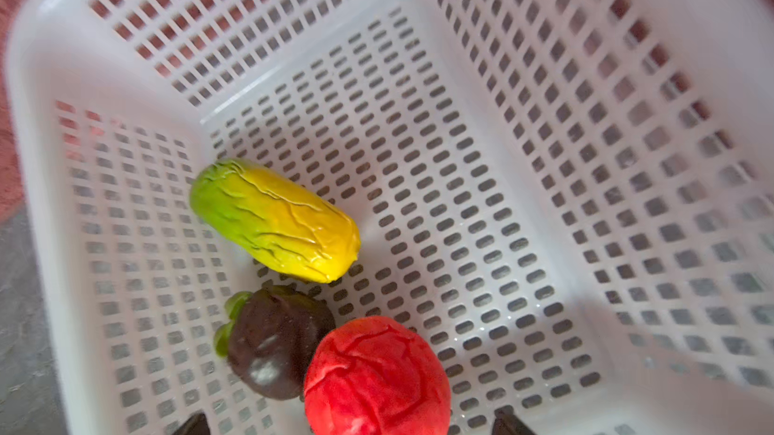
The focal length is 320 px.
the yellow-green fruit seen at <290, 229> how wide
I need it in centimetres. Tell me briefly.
The yellow-green fruit seen at <290, 229>: about 4.7 cm.
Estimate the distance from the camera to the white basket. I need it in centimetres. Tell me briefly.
The depth is 17.8 cm.
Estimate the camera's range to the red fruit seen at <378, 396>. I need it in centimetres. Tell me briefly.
It's roughly 14.1 cm from the lens.
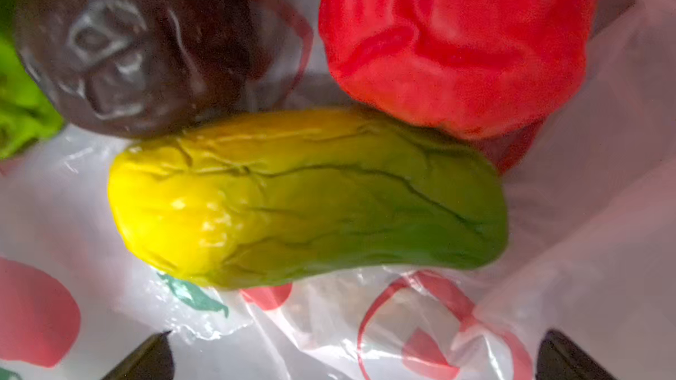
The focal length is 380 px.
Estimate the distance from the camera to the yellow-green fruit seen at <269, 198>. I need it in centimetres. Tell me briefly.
The depth is 9.9 cm.
